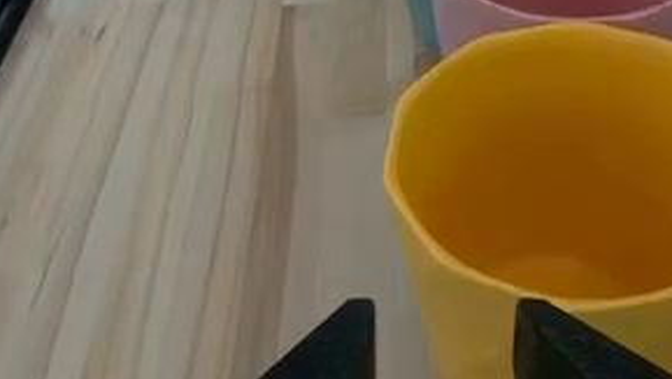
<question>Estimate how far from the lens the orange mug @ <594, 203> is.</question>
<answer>Looks like 22.3 cm.</answer>
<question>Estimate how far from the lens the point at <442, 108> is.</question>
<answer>Looks like 19.4 cm.</answer>
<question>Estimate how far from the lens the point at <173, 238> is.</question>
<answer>Looks like 52.3 cm.</answer>
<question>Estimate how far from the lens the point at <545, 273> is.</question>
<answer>Looks like 24.5 cm.</answer>
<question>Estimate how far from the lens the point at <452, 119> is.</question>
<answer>Looks like 19.8 cm.</answer>
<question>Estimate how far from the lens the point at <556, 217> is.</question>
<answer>Looks like 23.3 cm.</answer>
